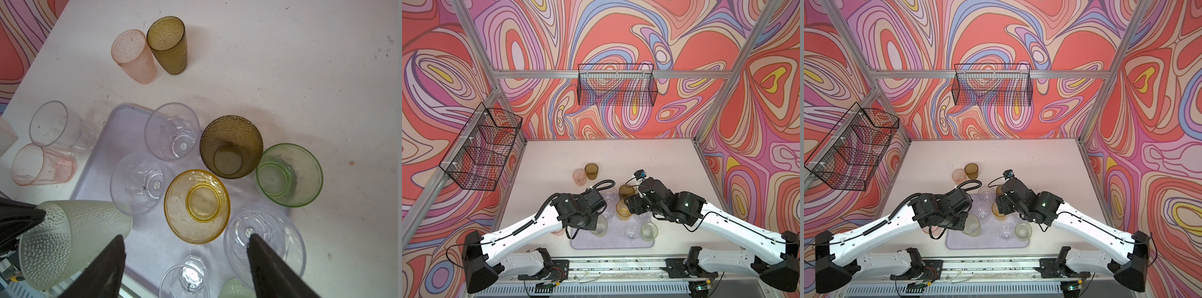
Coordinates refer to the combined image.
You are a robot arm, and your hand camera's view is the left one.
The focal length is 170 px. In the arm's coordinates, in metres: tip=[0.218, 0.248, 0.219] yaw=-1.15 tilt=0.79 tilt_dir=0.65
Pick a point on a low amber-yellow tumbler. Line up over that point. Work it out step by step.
Low amber-yellow tumbler: pixel (197, 206)
Going straight down, the gripper lands at: (209, 216)
Error right in the picture ≈ -0.020 m
Error up in the picture ≈ 0.014 m
Picture right, in the arm's axes = (cos(yaw), sin(yaw)) = (cos(-1.15), sin(-1.15)) = (0.408, -0.913)
Picture up, in the arm's axes = (-sin(yaw), cos(yaw)) = (0.913, 0.408)
Move = error right × picture right + error up × picture up = -0.020 × (0.408, -0.913) + 0.014 × (0.913, 0.408) = (0.005, 0.024) m
Target = tip + move = (0.218, 0.248) + (0.005, 0.024) = (0.223, 0.272) m
Length of the move = √(0.005² + 0.024²) = 0.025 m
Lined up to begin with (within 0.02 m)? 0.025 ≥ 0.02, so no
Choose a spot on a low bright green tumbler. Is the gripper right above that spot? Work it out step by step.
Low bright green tumbler: pixel (289, 175)
Going straight down, the gripper lands at: (209, 216)
Error right in the picture ≈ 0.130 m
Error up in the picture ≈ 0.058 m
Picture right, in the arm's axes = (cos(yaw), sin(yaw)) = (cos(-1.15), sin(-1.15)) = (0.408, -0.913)
Picture up, in the arm's axes = (-sin(yaw), cos(yaw)) = (0.913, 0.408)
Move = error right × picture right + error up × picture up = 0.130 × (0.408, -0.913) + 0.058 × (0.913, 0.408) = (0.106, -0.095) m
Target = tip + move = (0.218, 0.248) + (0.106, -0.095) = (0.324, 0.153) m
Length of the move = √(0.106² + (-0.095)²) = 0.142 m
Lined up (within 0.02 m)? 0.142 ≥ 0.02, so no
